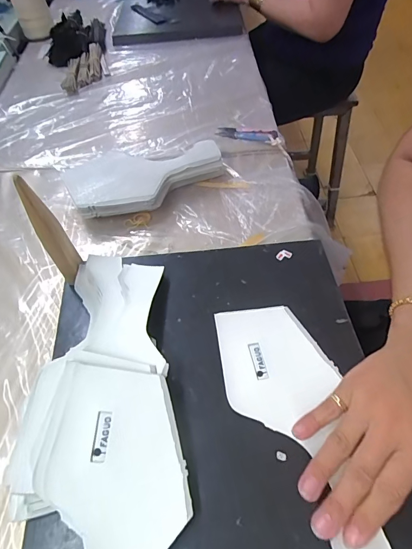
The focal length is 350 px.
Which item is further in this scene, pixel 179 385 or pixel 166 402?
pixel 179 385

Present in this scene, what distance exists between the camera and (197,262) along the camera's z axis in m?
0.405

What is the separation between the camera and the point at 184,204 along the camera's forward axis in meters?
0.481

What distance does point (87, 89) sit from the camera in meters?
0.649

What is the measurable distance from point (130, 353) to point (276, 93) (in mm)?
840

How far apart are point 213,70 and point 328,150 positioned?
82.3cm

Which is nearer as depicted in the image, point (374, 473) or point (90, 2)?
point (374, 473)

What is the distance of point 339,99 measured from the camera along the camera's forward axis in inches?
36.91

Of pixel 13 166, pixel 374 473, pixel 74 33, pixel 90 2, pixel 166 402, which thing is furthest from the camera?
pixel 90 2

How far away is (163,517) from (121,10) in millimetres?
1059

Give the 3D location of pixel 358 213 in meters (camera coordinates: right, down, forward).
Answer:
(0.599, -0.243, 1.388)

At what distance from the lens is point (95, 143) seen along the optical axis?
0.549 m

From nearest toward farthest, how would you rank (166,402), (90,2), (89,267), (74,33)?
(166,402) → (89,267) → (74,33) → (90,2)

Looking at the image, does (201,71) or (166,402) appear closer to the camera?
(166,402)

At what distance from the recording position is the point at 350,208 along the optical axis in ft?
4.583

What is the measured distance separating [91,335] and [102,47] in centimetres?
68.9

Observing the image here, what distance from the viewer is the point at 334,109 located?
0.964 m

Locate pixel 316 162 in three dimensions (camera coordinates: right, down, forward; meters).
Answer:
(0.453, -0.463, 1.423)

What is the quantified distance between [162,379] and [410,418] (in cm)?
18.8

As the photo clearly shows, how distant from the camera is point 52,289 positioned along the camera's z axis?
413 mm

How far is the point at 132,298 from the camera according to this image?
359 mm

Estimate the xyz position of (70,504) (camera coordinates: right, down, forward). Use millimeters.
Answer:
(-96, 162, 259)

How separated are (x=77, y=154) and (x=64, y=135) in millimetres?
61
